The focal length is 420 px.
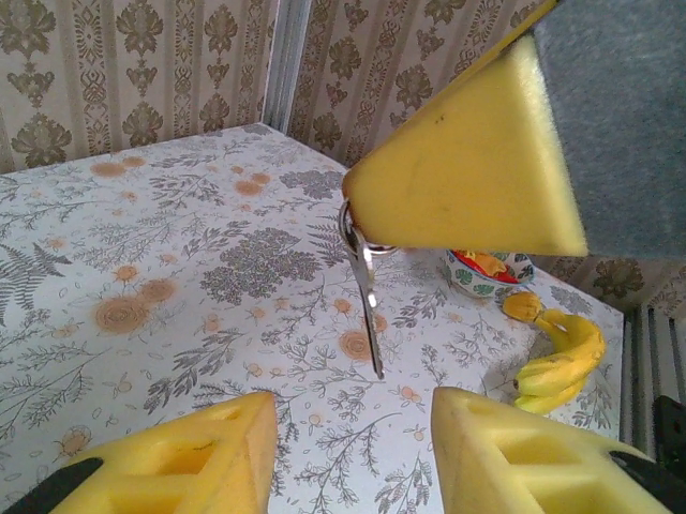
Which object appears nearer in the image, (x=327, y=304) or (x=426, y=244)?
(x=426, y=244)

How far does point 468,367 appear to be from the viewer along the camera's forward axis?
0.431 meters

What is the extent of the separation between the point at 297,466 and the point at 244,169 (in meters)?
0.465

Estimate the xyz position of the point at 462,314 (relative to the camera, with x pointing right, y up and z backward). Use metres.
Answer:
(0.138, -0.068, -0.499)

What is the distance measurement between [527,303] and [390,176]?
1.563ft

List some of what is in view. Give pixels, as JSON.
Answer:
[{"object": "key", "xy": [367, 300]}]

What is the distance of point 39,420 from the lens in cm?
28.2

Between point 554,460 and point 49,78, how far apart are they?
62.3cm

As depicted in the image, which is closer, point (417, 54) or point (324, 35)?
point (417, 54)

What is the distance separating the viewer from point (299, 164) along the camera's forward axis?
71.2 cm

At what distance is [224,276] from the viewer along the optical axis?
44.4 cm

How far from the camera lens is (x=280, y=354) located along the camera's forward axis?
1.251 ft

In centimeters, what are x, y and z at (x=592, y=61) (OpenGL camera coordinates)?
(3.6, 2.9, -6.1)

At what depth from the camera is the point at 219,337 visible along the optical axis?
14.88 inches

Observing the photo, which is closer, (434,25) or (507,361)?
(507,361)

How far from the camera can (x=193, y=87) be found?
0.668 meters

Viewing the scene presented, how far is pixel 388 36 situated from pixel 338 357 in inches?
21.44

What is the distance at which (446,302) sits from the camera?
1.674 feet
